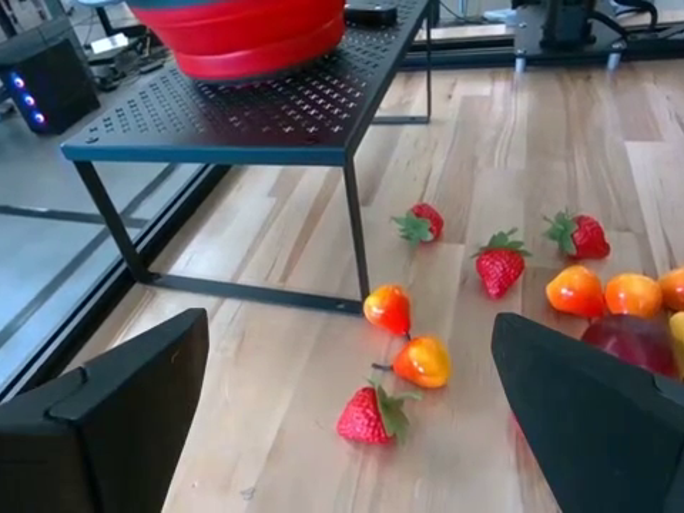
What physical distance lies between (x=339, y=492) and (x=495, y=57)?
0.606m

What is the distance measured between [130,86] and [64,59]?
51.2 centimetres

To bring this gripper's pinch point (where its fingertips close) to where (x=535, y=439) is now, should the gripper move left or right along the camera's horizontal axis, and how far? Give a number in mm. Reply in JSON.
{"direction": "right", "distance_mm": 35}

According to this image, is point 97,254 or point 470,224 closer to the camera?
point 470,224

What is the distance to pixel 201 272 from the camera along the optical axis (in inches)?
15.87

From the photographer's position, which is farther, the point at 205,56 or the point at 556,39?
the point at 556,39

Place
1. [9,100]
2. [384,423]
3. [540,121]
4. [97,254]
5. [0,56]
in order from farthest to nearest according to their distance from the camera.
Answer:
[9,100], [0,56], [97,254], [540,121], [384,423]

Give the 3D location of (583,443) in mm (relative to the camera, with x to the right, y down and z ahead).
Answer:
(41, 32, 80)

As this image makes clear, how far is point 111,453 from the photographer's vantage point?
0.205 ft

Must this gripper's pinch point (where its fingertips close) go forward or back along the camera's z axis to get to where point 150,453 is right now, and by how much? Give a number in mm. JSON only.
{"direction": "back", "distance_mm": 35}

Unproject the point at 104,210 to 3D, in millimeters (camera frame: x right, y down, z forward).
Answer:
(-192, -37, 360)

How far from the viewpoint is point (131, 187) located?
2272mm

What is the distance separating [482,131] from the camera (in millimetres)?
522

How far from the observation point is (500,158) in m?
0.476

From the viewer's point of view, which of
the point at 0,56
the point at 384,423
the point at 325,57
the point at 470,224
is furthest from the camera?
the point at 0,56

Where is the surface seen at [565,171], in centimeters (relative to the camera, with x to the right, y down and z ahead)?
(20.8, -7.9, 44.4)

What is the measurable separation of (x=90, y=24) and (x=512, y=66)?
4.258 meters

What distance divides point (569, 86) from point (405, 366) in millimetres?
466

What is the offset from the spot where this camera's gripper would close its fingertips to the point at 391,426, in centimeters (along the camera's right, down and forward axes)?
(2.3, 7.3, 14.2)

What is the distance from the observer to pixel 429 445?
263 mm

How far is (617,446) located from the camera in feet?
0.238

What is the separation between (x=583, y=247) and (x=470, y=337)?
0.113 meters

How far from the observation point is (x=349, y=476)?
25.4cm

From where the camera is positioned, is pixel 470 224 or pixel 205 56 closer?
pixel 205 56

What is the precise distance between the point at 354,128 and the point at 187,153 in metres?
0.108

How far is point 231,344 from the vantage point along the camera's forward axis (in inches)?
13.30

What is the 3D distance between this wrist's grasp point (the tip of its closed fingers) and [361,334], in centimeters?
22.3
